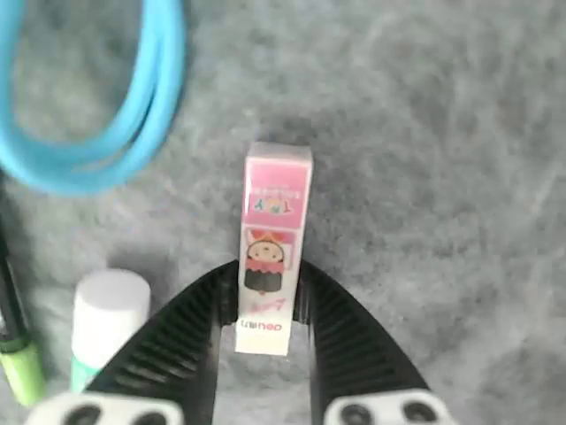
Relative to the camera, point (35, 251) sits at a depth of 12.4 centimeters.
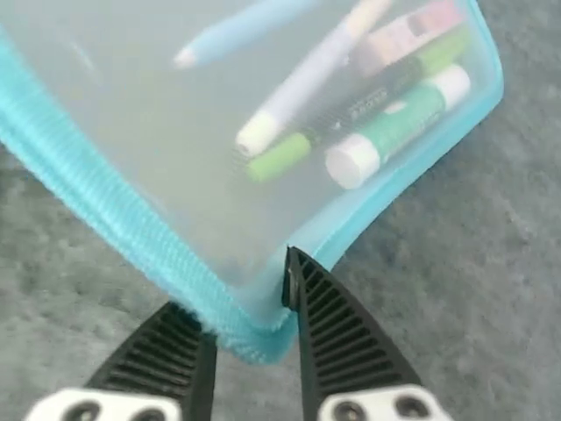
Relative to the camera, point (437, 46) sits at a depth of 20.1 centimeters.
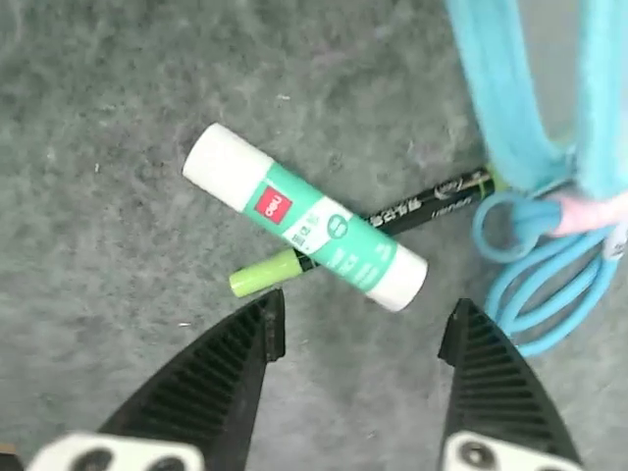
Relative to the camera, point (121, 443) sits at a depth of 7.4 centimeters.
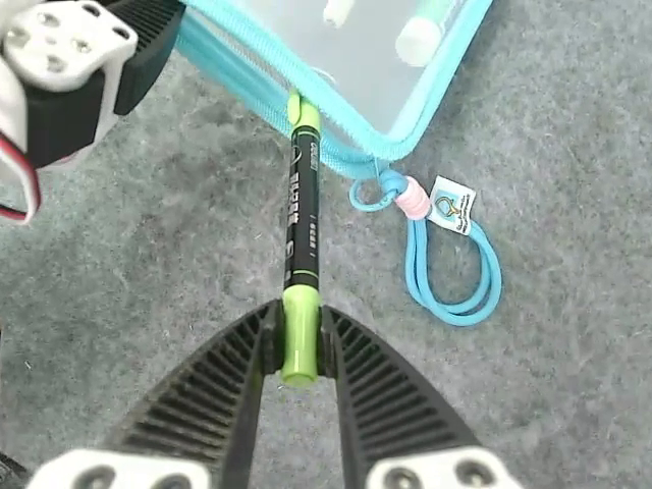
Relative to the camera, point (392, 39) sits at a depth of 25.1 centimeters.
